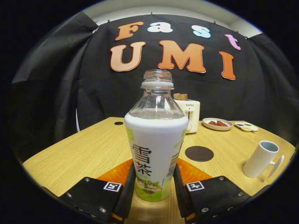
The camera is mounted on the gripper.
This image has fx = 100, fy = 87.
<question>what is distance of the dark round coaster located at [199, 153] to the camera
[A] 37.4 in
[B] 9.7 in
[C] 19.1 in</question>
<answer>[B]</answer>
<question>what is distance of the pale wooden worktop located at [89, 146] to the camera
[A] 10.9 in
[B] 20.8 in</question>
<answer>[A]</answer>
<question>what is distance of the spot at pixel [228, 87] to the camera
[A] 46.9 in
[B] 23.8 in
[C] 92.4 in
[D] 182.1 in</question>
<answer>[B]</answer>
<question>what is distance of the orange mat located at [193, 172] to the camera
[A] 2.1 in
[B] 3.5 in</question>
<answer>[B]</answer>
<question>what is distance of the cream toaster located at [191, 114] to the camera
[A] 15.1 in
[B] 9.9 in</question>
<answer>[A]</answer>
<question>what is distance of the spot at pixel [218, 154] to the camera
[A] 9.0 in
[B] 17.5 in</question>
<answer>[A]</answer>
